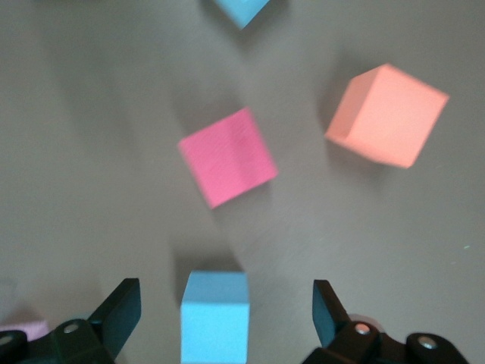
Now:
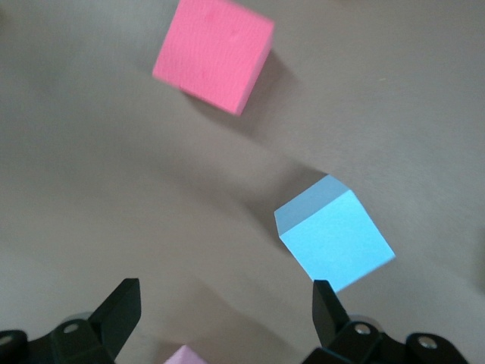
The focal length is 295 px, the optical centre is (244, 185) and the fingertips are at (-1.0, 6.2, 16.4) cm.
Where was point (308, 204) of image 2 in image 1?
[216, 290]
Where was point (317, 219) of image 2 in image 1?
[213, 309]
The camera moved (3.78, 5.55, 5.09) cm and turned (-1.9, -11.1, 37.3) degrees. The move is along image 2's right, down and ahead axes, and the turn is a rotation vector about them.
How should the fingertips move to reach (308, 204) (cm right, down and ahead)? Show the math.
In image 1: (216, 290)
Lens distortion: small
Without the rotation = (216, 290) rotated by (1.9, 11.1, -37.3) degrees = (337, 259)
Shift in y = 259 - 204 = 55 px
Pixels from centre = 259 - 185 = 74 px
Depth = (focal length × move down - pixels from centre × move ahead) / shift = (295 × 5.55 - 74 × 5.09) / 55 = (1637.25 - 376.66) / 55 = 1260.59 / 55 = 22.9 cm
Right of the camera = (x - centre x) × depth / focal length = (308 - 244) × 22.9 / 295 = 5.0 cm
Down from the camera = (y - centre y) × depth / focal length = (204 - 185) × 22.9 / 295 = 1.5 cm
Offset = (right, down, depth) - fingertips = (5.0, 1.5, 22.9) - (-1.0, 6.2, 16.4) = (6.0, -4.7, 6.5) cm
Between the fingers? no
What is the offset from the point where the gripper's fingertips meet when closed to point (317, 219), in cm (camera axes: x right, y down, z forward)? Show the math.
In image 1: (213, 309)
Lens distortion: small
Without the rotation = (213, 309) rotated by (1.9, 11.1, -37.3) degrees = (346, 276)
Shift in y = 276 - 219 = 57 px
Pixels from centre = 276 - 185 = 91 px
Depth = (focal length × move down - pixels from centre × move ahead) / shift = (295 × 5.55 - 91 × 5.09) / 57 = (1637.25 - 463.19) / 57 = 1174.06 / 57 = 20.6 cm
Right of the camera = (x - centre x) × depth / focal length = (317 - 244) × 20.6 / 295 = 5.1 cm
Down from the camera = (y - centre y) × depth / focal length = (219 - 185) × 20.6 / 295 = 2.4 cm
Offset = (right, down, depth) - fingertips = (5.1, 2.4, 20.6) - (-1.0, 6.2, 16.4) = (6.1, -3.8, 4.2) cm
Between the fingers? no
